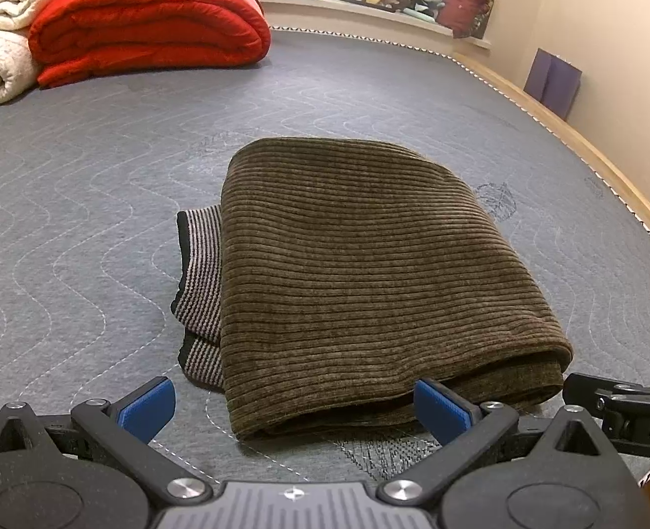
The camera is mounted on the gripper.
Operator: Pick the farther one: the spot at pixel (99,280) or the folded red quilt at (144,24).
Robot: The folded red quilt at (144,24) is the more distant one.
Operator: Depth ordering question: the grey quilted mattress at (60,257) in front of the brown corduroy pants at (356,278) relative to the camera?
Robot: No.
Operator: Distance of the striped grey-and-black waistband at (201,278) from the lens?
Robot: I'd estimate 23.8 cm.
Operator: Is distance camera to the spot at pixel (132,467) smaller than 10 cm?
Robot: Yes.
